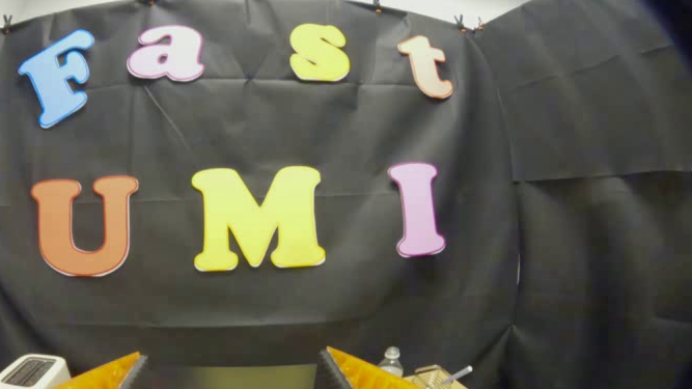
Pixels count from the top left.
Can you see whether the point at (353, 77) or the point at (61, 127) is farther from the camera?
The point at (353, 77), I'd say.
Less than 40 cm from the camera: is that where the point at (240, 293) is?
no
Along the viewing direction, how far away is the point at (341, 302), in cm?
It's roughly 89.1 cm from the lens.
